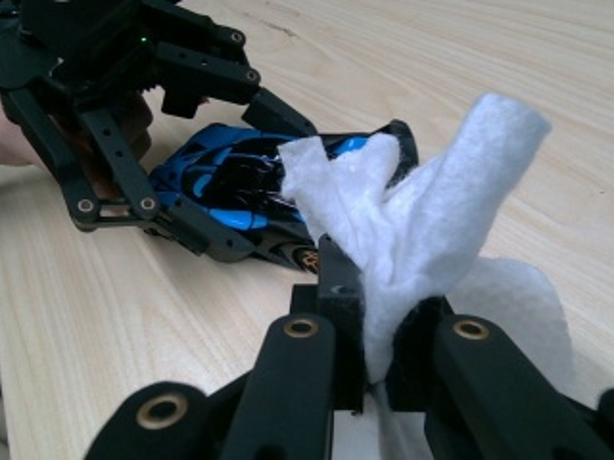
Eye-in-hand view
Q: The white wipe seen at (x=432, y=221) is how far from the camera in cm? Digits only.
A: 7.8
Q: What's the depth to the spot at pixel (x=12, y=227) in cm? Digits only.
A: 26.6
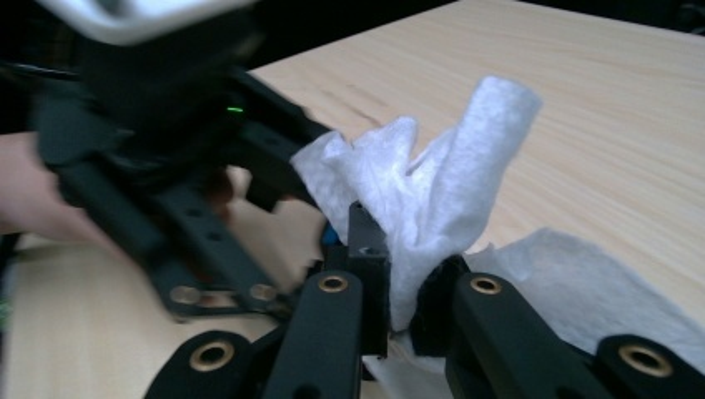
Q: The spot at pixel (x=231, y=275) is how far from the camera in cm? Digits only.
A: 11.0
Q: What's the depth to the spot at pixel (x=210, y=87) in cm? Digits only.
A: 13.0
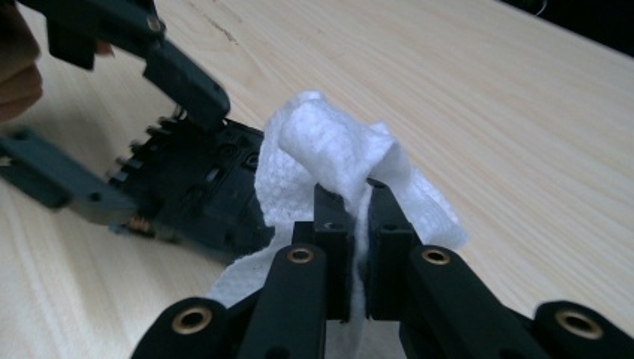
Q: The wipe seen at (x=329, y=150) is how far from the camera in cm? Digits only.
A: 9.1
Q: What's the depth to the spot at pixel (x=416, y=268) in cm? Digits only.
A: 6.3
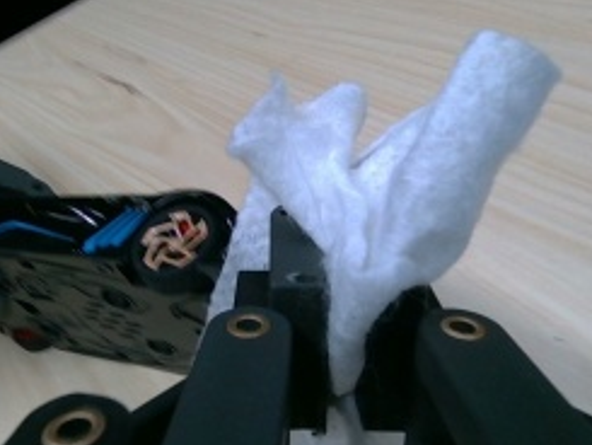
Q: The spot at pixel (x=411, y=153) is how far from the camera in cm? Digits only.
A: 8.1
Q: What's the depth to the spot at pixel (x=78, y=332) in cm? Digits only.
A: 17.1
